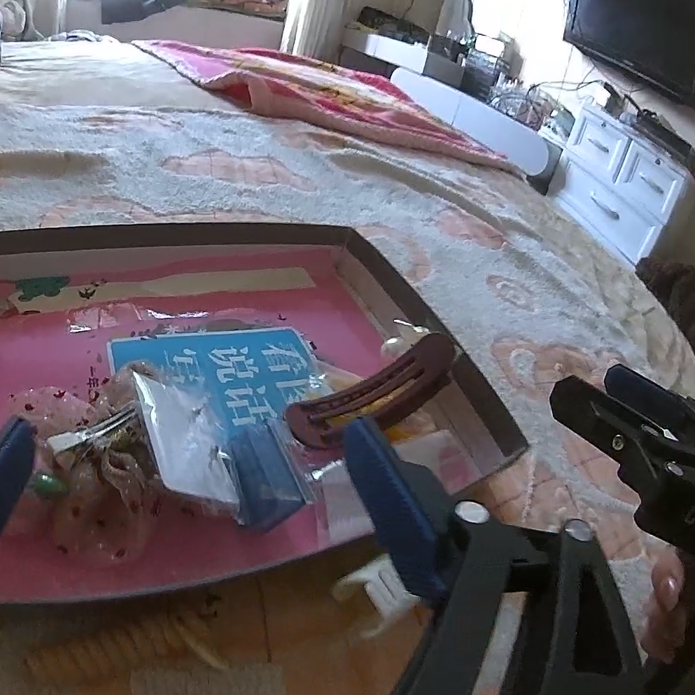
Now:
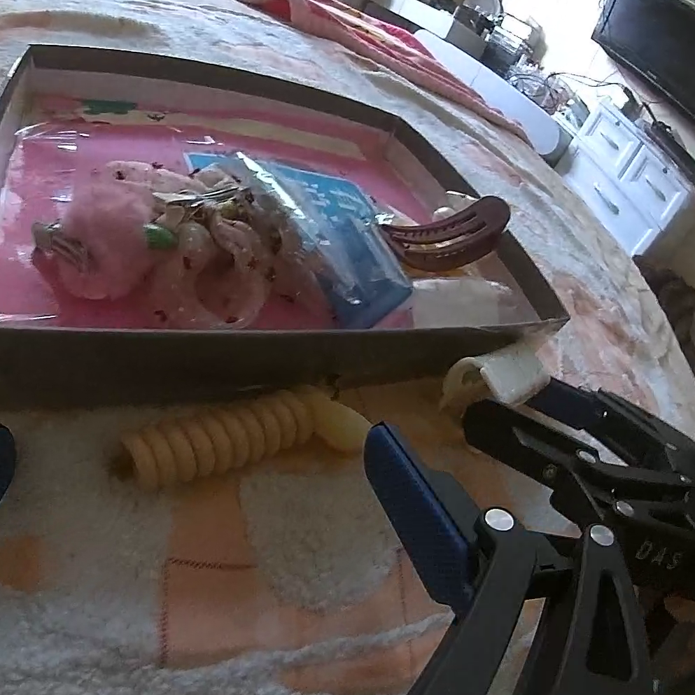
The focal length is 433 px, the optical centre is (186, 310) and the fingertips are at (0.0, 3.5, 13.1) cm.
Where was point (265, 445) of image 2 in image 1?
[140, 660]
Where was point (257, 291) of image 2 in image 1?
[142, 528]
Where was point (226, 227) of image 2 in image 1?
[112, 470]
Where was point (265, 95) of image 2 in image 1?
[202, 242]
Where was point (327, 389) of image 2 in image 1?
[205, 611]
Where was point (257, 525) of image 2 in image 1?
out of view
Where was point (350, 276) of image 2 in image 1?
[237, 498]
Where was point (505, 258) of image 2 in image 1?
[464, 385]
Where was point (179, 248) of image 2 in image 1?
[70, 495]
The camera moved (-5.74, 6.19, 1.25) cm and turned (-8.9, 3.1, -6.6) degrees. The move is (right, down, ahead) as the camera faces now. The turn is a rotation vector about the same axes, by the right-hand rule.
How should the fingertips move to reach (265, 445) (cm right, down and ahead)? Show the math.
Same point in image 1: (140, 660)
Lens distortion: too large to triangulate
Depth ≈ 11.9 cm
Right of the camera ≈ 2.3 cm
Down from the camera ≈ 3.9 cm
Offset = (right, down, depth) − fingertips = (2.3, 3.9, 11.9) − (0.0, 3.5, 13.1) = (2.3, 0.4, -1.2) cm
Is that point where the fingertips would close? maybe
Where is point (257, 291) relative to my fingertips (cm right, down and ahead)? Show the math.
Same point in image 1: (142, 528)
Lens distortion: large, but it mostly cancels out here
With the camera's turn undone = (142, 528) rotated by (8.9, -3.1, 6.6) degrees = (102, 443)
Disparity in x = 102 − 257 = -155 px
Pixels from centre = 102 − 186 = -84 px
Depth = (focal length × move right − pixels from centre × move ahead) ÷ disparity = (433 × (-5.74) − (-84) × 1.25) ÷ (-155) = (-2485.42 − (-105)) ÷ (-155) = -2380.42 ÷ (-155) = 15.4 cm
Right of the camera = (x − centre x) × depth ÷ focal length = (257 − 186) × 15.4 ÷ 433 = 2.5 cm
Down from the camera = (y − centre y) × depth ÷ focal length = (291 − 310) × 15.4 ÷ 433 = -0.7 cm
Offset = (right, down, depth) − fingertips = (2.5, -0.7, 15.4) − (0.0, 3.5, 13.1) = (2.5, -4.2, 2.3) cm
Is that point where the fingertips would close? no
